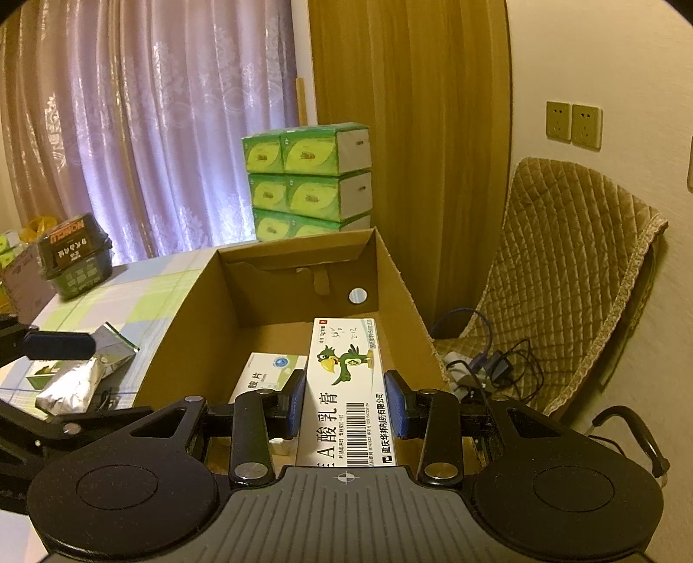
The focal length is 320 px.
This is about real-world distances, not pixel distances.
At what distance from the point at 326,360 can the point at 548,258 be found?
62.7 centimetres

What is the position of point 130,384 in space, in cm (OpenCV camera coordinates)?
(-30.1, 11.8, 37.2)

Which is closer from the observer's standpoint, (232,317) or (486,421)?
(486,421)

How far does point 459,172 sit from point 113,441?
0.842m

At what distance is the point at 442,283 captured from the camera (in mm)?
908

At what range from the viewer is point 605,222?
1.362 ft

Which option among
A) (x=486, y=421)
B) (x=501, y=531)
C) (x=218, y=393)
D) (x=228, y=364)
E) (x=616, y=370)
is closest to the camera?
(x=501, y=531)

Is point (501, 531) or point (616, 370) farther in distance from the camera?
point (616, 370)

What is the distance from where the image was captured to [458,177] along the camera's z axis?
743 millimetres

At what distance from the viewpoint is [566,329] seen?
1.747 ft

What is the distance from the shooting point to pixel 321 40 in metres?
0.523

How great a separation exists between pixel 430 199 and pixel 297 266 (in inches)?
19.29

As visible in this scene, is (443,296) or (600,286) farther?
(443,296)

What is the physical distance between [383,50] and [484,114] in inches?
11.65

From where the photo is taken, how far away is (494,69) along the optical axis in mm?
590

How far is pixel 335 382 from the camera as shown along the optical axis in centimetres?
13.5

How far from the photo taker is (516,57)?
55.5 cm

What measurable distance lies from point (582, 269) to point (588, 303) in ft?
0.213

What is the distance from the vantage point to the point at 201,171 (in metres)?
1.384

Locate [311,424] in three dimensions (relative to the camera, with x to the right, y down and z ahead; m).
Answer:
(-0.013, 0.046, 0.115)

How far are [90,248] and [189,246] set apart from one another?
0.982 metres

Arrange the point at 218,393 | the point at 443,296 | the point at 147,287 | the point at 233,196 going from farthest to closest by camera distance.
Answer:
1. the point at 233,196
2. the point at 443,296
3. the point at 147,287
4. the point at 218,393

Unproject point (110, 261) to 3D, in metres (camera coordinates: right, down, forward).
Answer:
(-0.595, -0.099, 0.659)
